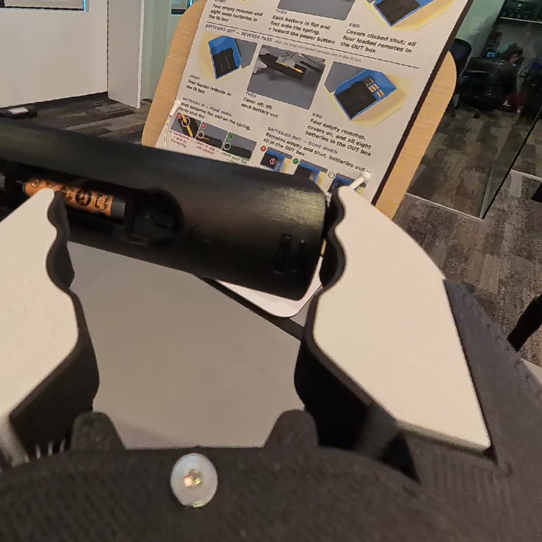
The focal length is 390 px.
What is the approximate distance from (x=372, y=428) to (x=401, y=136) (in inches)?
14.92

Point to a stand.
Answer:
(340, 40)

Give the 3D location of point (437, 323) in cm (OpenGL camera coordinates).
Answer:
(3.1, -0.9, -8.6)

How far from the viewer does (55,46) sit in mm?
2629

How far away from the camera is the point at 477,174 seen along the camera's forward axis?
3428 mm

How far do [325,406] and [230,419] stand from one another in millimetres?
354

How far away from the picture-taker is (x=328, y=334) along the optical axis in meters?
0.08

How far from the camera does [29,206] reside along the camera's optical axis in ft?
0.33

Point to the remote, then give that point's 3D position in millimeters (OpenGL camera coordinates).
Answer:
[213, 209], at (-19, 21, -124)

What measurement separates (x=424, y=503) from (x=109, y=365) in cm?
41.0

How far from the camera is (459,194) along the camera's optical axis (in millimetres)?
2994

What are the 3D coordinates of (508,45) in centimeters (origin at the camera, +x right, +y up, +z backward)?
(270.4, 268.6, -477.6)

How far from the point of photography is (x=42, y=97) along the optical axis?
2.74 m

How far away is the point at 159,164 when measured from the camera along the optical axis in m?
0.12

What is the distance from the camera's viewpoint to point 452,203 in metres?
2.84
